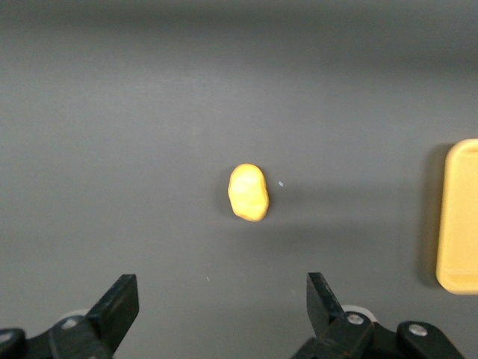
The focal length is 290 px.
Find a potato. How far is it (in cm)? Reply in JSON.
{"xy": [247, 192], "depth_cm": 45.5}
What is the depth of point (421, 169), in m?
0.494
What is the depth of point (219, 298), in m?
0.540
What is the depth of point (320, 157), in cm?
49.5
